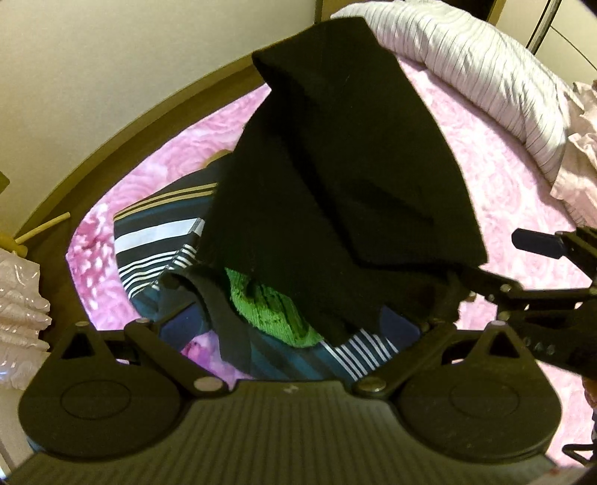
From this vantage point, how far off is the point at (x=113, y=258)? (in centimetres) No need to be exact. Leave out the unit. 31
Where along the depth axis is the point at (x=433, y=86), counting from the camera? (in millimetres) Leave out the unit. 514
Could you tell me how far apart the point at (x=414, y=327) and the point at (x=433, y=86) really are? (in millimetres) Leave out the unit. 635
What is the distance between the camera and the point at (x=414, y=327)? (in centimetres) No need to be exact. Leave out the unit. 9
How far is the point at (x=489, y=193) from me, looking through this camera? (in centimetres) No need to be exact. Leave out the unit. 42
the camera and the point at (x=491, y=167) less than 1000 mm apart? Yes
